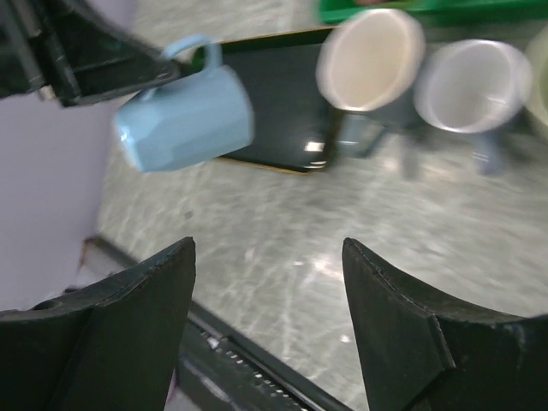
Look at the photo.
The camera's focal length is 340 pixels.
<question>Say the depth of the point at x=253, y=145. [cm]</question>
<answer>Around 49.8 centimeters.</answer>
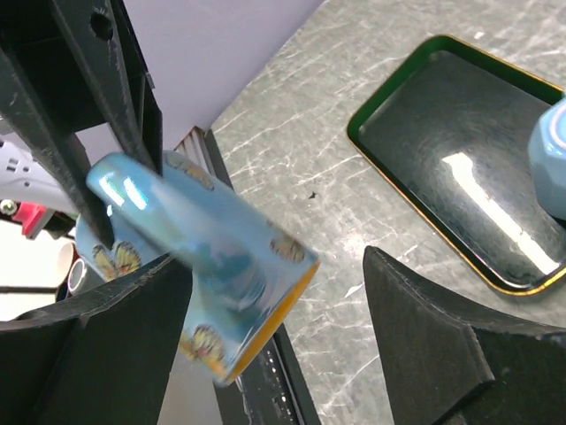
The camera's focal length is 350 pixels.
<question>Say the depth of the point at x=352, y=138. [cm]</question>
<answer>Around 49.9 centimeters.</answer>
